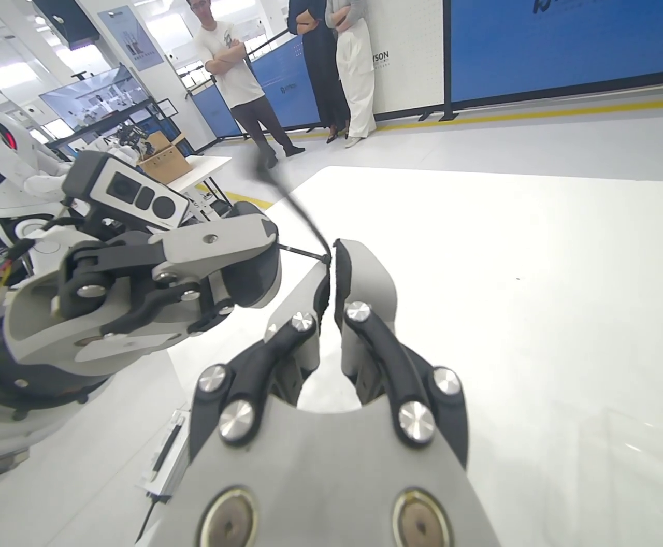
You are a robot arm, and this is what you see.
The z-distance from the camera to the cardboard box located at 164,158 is 1.364 m.
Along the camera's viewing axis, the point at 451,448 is 0.057 m out.
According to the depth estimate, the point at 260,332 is 0.334 m from the camera.
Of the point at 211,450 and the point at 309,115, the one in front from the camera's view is the point at 211,450.
